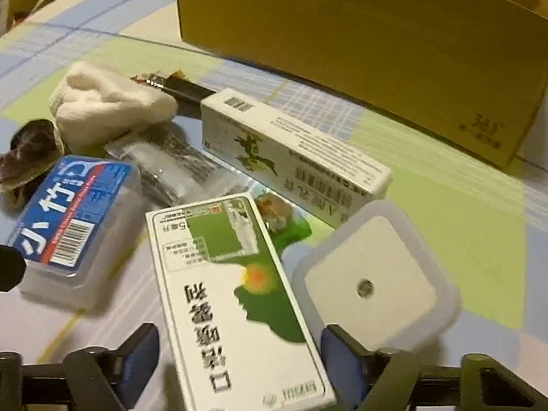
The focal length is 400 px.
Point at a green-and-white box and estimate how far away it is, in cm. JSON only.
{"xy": [307, 165], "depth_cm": 21.9}
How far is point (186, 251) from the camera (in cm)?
18.2
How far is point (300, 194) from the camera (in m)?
0.23
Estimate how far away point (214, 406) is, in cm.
13.7
